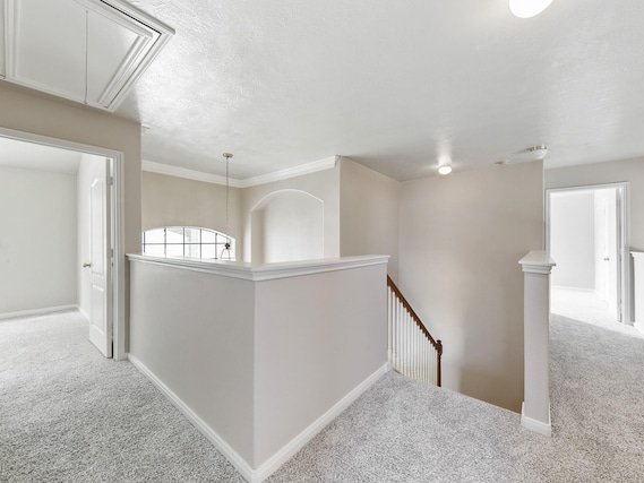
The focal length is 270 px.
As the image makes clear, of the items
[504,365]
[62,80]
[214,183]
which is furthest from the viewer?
[214,183]

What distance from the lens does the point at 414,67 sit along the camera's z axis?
5.86 feet

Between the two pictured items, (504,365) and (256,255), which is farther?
(256,255)

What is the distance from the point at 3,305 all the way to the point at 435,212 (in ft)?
23.2

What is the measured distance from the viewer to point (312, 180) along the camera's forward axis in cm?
408

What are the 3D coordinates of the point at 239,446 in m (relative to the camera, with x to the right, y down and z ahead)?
(-0.44, 1.10, 1.43)

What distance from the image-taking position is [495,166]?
13.7 feet

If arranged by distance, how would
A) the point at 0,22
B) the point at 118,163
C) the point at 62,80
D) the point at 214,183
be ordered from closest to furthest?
the point at 0,22 < the point at 62,80 < the point at 118,163 < the point at 214,183

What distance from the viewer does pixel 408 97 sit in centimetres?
217

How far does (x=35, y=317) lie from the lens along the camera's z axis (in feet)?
13.4

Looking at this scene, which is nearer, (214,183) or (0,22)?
(0,22)

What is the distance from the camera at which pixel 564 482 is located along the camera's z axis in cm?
131

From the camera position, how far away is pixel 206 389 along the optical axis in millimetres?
1657

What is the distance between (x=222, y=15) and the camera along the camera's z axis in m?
1.40

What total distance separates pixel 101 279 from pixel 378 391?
9.60ft

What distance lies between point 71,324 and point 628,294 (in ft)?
25.8

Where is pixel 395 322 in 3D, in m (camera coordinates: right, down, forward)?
(0.87, 0.96, 3.11)

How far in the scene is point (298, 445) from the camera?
155cm

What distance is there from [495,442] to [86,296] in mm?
5257

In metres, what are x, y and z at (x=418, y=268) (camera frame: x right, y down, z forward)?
(1.81, 0.51, 4.96)

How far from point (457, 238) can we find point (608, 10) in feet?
11.7

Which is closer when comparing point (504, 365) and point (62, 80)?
point (62, 80)

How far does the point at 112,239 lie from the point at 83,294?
8.74 feet
